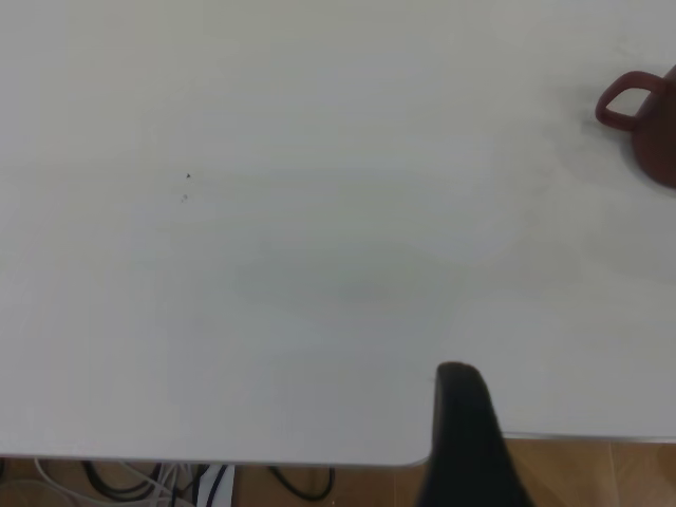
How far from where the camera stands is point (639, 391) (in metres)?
0.484

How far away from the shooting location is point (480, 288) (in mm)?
518

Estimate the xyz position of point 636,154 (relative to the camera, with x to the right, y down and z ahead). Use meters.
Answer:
(0.250, -0.092, 0.561)

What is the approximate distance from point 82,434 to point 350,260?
23.8 centimetres

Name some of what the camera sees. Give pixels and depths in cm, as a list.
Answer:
- cup [646,117]: 53.9 cm

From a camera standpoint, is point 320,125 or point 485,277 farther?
point 320,125

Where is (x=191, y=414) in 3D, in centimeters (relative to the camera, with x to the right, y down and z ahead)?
(-11.3, 11.3, 47.9)

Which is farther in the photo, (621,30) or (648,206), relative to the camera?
(621,30)

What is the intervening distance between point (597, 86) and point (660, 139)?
0.096 m

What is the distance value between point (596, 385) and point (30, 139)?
0.514 metres

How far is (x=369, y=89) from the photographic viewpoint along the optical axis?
0.597 m

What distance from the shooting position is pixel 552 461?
1.448 meters

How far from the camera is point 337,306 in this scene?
20.16 inches

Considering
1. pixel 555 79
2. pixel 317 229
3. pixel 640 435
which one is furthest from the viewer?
pixel 555 79

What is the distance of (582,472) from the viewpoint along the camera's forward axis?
1438 mm

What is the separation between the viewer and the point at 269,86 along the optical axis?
599 millimetres

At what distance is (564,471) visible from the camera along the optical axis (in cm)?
143.9

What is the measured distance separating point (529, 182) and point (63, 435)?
419mm
